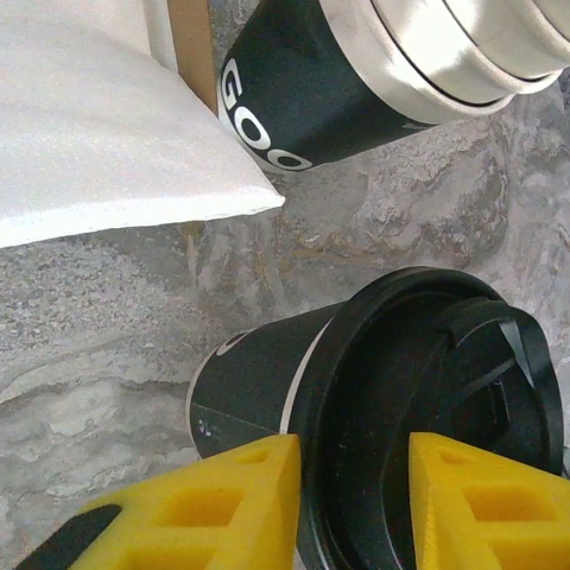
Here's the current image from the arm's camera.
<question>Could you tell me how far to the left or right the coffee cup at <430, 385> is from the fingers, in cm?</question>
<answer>right: 1.7 cm</answer>
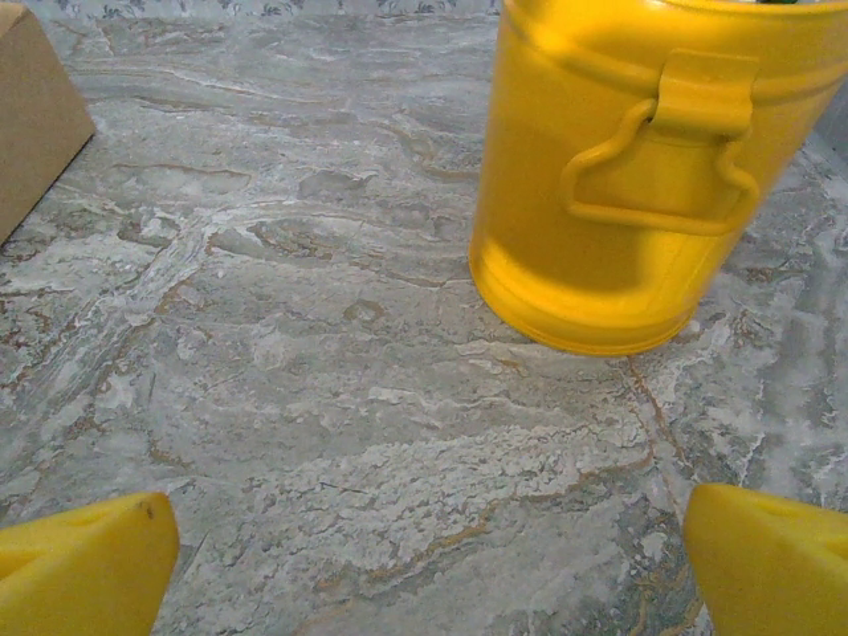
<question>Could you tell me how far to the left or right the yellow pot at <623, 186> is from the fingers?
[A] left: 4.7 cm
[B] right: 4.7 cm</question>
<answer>B</answer>
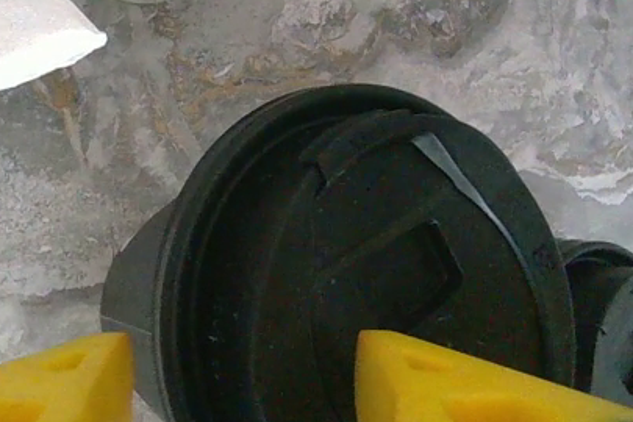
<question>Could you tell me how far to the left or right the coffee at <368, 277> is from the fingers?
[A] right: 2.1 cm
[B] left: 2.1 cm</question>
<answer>A</answer>
